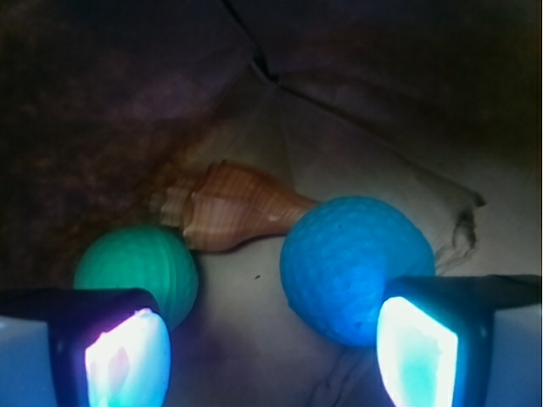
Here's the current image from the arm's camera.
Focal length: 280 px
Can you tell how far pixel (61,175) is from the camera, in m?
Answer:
about 0.086 m
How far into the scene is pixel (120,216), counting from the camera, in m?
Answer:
about 0.106 m
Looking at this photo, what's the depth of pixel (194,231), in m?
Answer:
about 0.091 m
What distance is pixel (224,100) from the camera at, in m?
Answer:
about 0.107 m
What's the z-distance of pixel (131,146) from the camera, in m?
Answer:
about 0.095 m
